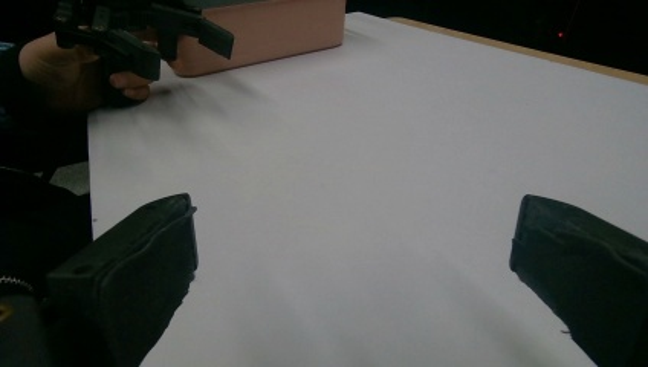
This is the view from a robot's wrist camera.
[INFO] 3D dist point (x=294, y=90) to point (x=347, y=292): 25.7 centimeters.
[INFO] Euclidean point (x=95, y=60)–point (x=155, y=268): 34.2 centimeters.
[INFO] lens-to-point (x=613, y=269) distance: 6.2 centimeters.
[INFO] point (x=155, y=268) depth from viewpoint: 6.6 centimeters.
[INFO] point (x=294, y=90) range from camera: 36.2 centimeters.
